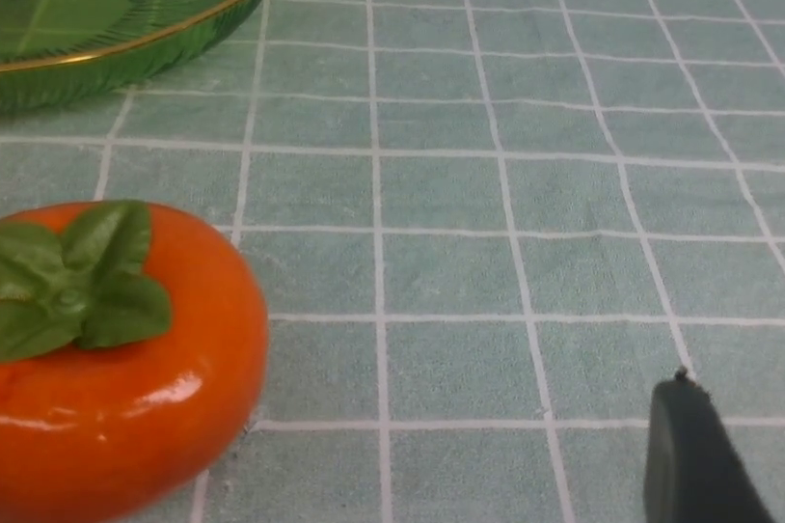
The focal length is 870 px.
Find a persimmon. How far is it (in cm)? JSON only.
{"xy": [66, 351], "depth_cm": 19.0}
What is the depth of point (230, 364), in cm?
20.3
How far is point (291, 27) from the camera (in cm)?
39.5
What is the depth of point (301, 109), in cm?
35.0
